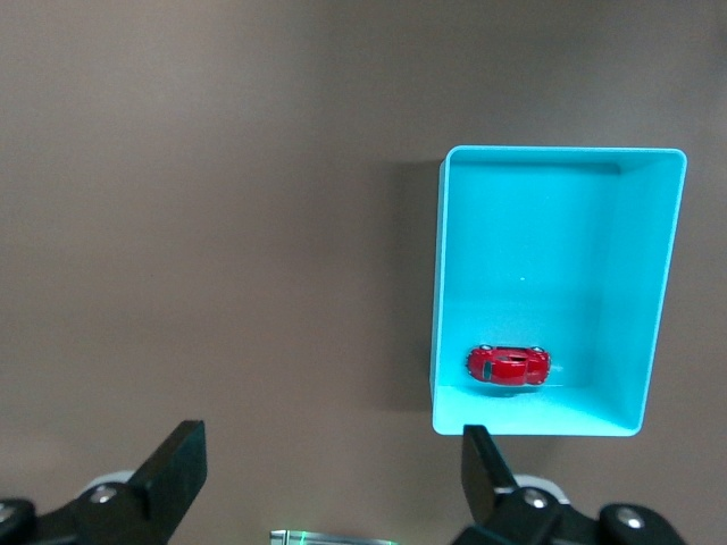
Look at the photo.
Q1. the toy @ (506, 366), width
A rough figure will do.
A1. about 47 mm

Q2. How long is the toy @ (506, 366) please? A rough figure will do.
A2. about 100 mm

